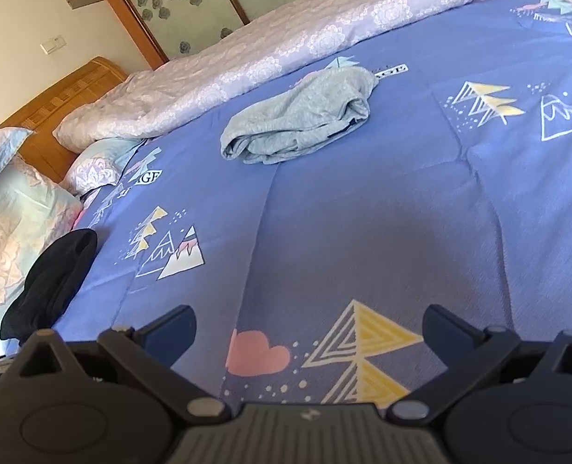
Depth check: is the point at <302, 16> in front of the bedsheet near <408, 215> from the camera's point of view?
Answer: Nope.
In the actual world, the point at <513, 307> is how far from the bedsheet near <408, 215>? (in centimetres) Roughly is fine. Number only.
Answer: 14
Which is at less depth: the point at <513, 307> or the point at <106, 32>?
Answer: point at <513, 307>
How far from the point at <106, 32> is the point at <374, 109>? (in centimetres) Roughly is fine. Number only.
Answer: 228
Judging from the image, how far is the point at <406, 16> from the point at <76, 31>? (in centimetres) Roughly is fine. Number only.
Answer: 199
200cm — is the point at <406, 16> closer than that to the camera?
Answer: Yep.
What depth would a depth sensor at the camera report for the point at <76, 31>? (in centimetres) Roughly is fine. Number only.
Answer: 161
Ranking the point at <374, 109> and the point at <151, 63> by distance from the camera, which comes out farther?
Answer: point at <151, 63>
